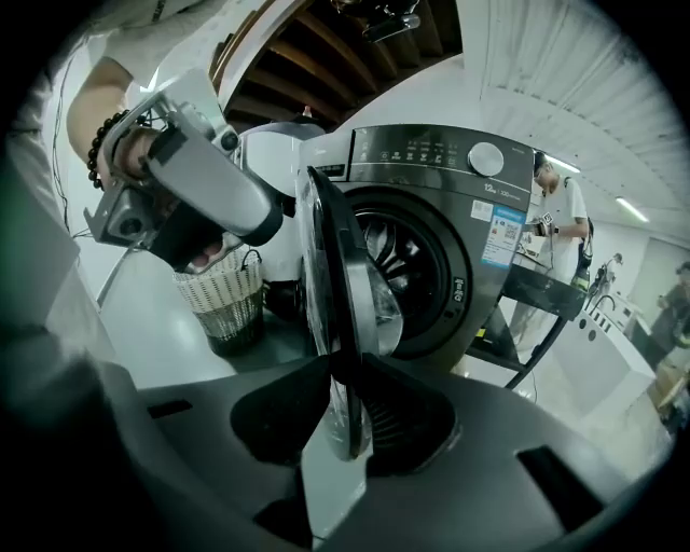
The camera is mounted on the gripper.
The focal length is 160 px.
Measured in 3D, the distance from the dark grey washing machine at 431,162 to the spot at 391,265 is 0.259 meters.
The depth of the spot at 378,148 exceeds that of the dark grey washing machine at 431,162 by 0.040 meters.
The camera's distance to the spot at 345,167 is greater than its distance to the spot at 454,173 by 0.108 meters.
Looking through the camera, the spot at 252,223 is about 0.064 meters away.
